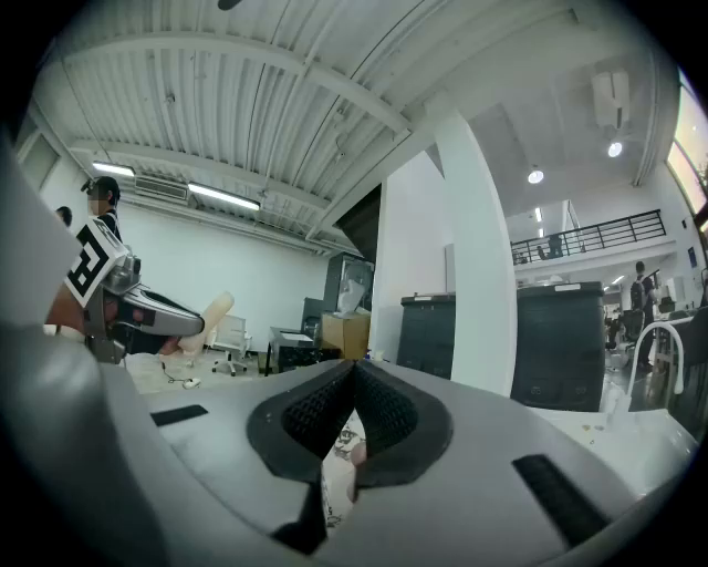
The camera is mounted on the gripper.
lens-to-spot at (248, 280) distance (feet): 10.8
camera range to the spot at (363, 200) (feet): 7.9
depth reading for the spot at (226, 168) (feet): 5.8
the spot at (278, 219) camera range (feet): 11.1
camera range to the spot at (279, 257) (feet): 12.2
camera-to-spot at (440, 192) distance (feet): 7.9
